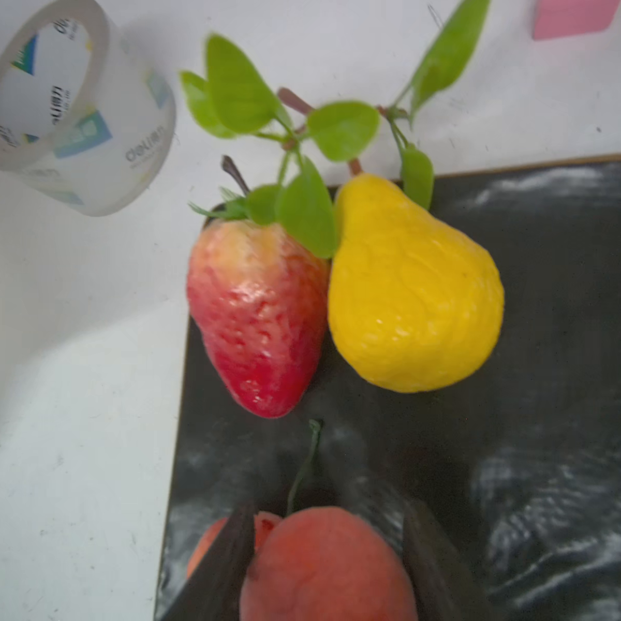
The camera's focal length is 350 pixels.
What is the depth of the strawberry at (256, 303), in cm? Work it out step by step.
True span ~ 6.7 cm
Edges: (251, 411), (260, 226)
Span in pixels = sqrt((260 - 251)**2 + (411 - 226)**2) = 185 px
Distance = focal length * true span / span in pixels = 350 * 6.7 / 185 = 12.7 cm
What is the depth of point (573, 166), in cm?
13.4
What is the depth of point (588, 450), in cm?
11.7
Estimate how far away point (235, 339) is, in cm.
12.5
